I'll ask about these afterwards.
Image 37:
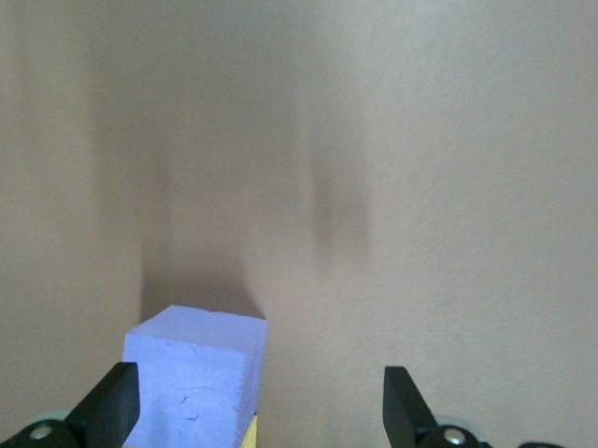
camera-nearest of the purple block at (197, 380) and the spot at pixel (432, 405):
The purple block at (197, 380)
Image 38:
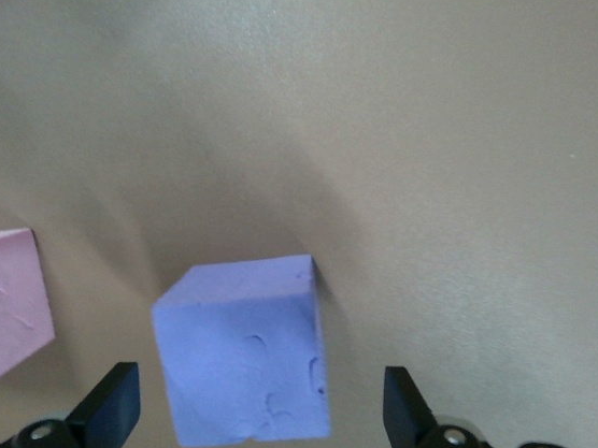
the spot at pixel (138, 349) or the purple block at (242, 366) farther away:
The spot at pixel (138, 349)
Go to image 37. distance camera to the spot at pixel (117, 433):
130 mm
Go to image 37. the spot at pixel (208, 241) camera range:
255 mm
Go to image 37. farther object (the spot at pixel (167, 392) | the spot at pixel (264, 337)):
The spot at pixel (264, 337)
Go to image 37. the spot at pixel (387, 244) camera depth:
246 mm
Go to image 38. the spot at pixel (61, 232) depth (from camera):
210 mm
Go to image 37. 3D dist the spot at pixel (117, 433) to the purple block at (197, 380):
66 mm
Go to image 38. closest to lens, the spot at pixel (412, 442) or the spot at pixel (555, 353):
The spot at pixel (412, 442)
